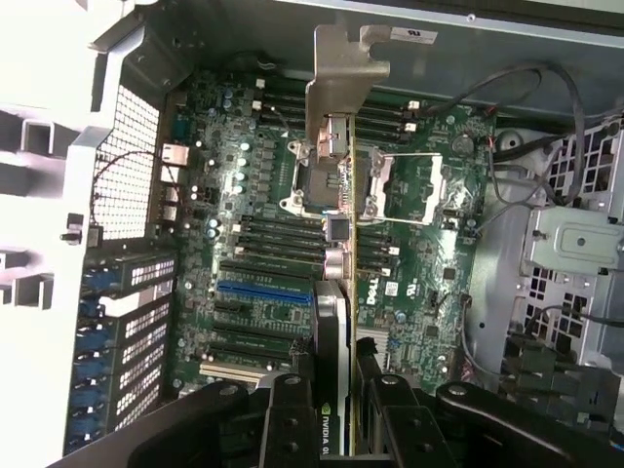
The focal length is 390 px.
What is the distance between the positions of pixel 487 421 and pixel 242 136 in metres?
0.33

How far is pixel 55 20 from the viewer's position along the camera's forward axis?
0.39 metres

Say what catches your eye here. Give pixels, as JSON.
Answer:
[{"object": "bracket", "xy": [341, 78]}]

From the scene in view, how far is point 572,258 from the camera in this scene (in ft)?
0.96

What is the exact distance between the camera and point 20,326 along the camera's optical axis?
40.2cm

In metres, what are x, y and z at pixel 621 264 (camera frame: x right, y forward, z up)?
(0.239, 0.292, -0.020)

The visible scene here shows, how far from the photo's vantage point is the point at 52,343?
23.0 centimetres

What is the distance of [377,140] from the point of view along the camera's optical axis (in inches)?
14.49

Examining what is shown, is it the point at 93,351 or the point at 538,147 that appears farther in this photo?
the point at 538,147

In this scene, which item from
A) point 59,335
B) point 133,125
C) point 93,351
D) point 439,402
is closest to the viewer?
point 439,402

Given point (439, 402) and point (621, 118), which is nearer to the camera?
point (439, 402)

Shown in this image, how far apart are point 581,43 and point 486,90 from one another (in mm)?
102

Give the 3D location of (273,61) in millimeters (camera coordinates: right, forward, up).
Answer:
(-34, 344, 159)

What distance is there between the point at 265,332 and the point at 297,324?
3.3 centimetres

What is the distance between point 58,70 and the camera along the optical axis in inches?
15.40

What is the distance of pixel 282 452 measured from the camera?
7.3 centimetres

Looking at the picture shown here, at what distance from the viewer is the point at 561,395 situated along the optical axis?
29.8 cm
